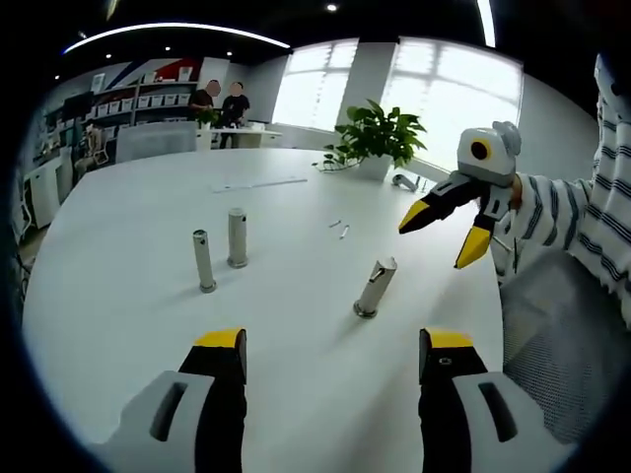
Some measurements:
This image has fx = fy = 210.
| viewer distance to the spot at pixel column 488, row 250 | 49.0 centimetres |
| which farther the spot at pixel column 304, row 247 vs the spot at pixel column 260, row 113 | The spot at pixel column 260, row 113 |
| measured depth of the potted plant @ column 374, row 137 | 78.2 centimetres |
